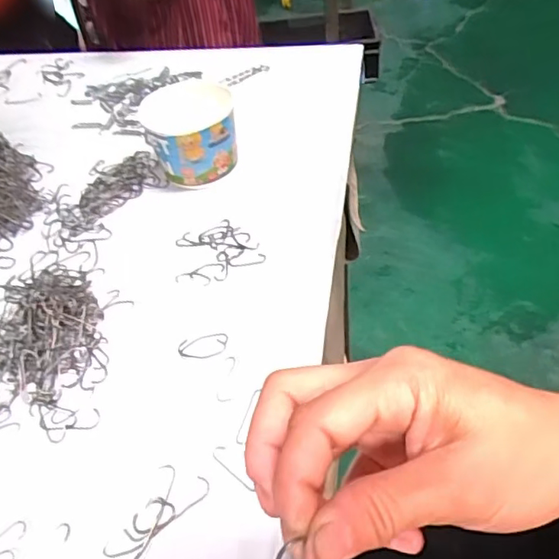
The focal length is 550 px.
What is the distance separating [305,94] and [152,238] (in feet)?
1.00

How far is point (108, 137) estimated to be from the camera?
655 mm

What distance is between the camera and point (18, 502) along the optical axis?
365mm

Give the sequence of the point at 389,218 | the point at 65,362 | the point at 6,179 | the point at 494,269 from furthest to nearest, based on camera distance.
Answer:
1. the point at 389,218
2. the point at 494,269
3. the point at 6,179
4. the point at 65,362

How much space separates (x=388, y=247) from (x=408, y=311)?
9.04 inches

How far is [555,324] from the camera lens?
1.31 metres

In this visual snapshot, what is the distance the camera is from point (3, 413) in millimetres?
414

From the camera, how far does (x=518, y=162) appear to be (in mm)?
1688

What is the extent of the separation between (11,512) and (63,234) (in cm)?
27.0

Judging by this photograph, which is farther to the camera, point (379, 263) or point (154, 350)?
point (379, 263)

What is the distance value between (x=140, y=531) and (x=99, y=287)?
218 mm

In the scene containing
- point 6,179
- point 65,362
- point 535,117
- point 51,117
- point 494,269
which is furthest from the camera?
point 535,117

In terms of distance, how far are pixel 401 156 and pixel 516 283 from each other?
24.41 inches

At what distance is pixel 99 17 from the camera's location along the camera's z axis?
2.658ft

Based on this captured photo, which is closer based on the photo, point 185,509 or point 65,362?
point 185,509

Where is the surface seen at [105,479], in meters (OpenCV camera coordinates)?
(-0.116, 0.133, 0.370)

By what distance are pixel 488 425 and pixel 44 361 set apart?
0.36m

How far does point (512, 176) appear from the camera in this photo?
1661 mm

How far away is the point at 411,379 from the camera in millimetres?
186

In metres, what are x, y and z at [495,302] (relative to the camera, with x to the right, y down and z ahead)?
(0.536, 0.058, 1.377)

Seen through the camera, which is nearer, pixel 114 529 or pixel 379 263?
pixel 114 529

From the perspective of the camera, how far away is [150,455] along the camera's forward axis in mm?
377

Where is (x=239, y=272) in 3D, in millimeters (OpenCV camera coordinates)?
(-35, -6, 486)
